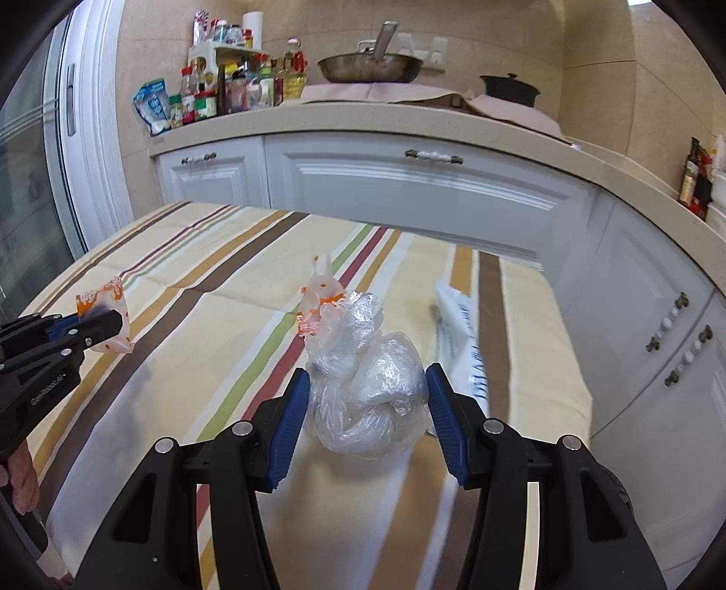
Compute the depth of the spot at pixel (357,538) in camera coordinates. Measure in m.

about 0.106 metres

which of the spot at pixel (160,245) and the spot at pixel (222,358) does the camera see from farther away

the spot at pixel (160,245)

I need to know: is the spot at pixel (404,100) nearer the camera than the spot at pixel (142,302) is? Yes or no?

no

